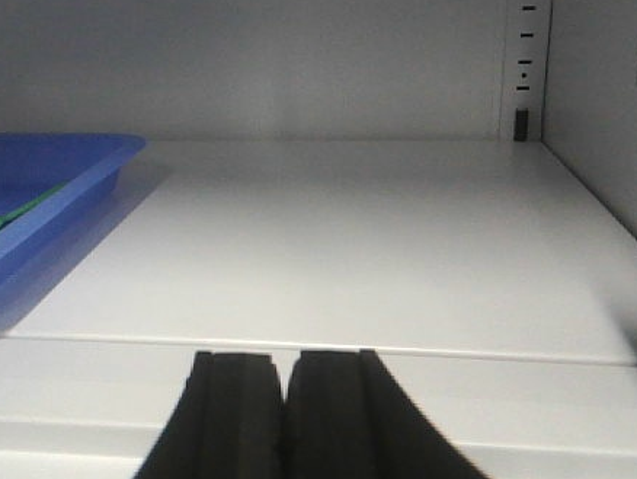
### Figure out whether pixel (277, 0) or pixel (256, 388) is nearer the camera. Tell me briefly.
Should be pixel (256, 388).

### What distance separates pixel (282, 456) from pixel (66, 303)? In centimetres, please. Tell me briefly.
~23.1 centimetres

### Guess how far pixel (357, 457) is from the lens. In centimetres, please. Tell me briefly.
Maybe 9.0 centimetres.

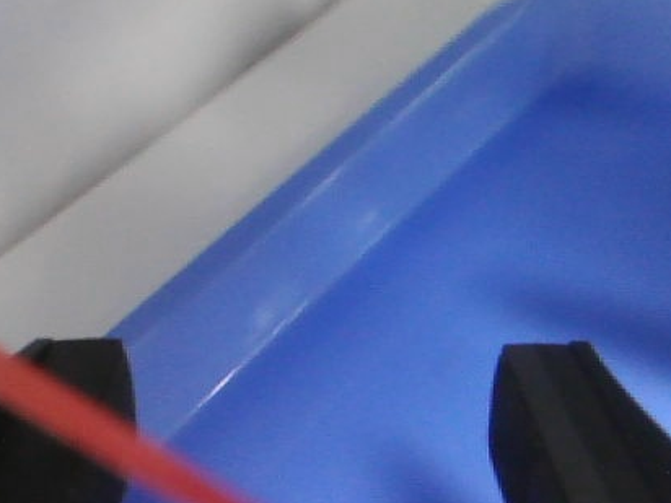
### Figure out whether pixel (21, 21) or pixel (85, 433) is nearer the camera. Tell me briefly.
Should be pixel (85, 433).

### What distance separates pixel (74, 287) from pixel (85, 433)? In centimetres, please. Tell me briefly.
~26.2 centimetres

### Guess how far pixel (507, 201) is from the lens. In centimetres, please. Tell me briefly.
Maybe 27.5 centimetres.

